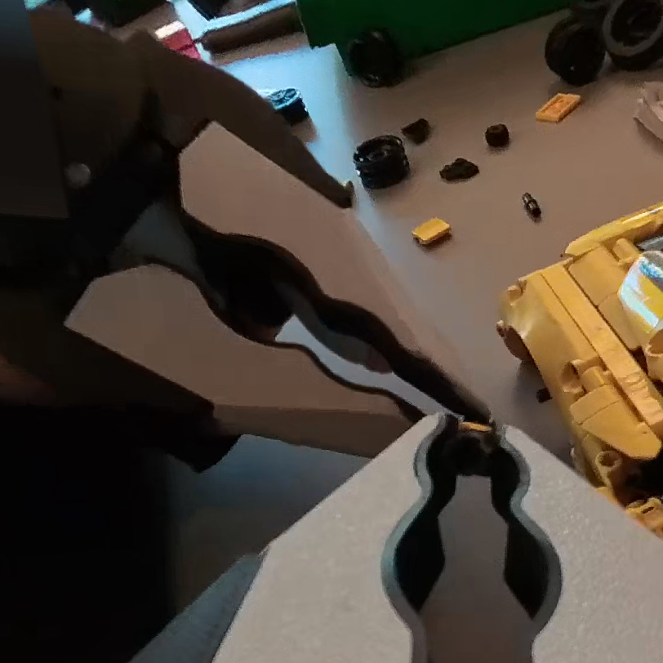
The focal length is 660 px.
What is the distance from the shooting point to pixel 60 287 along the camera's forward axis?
18.4 centimetres

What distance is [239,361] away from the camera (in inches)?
6.70

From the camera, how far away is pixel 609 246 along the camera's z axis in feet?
0.734

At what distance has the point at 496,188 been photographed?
0.373m

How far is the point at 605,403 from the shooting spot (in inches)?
6.84

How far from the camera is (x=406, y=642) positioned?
0.074 m

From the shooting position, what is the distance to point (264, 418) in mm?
166

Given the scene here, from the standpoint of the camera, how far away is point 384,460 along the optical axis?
11.8 centimetres
